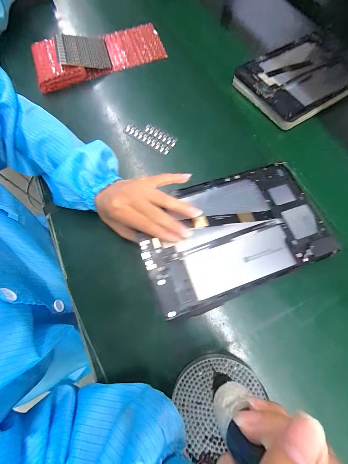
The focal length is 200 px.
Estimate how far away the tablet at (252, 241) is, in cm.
25.6
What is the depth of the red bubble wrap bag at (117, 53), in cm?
42.7
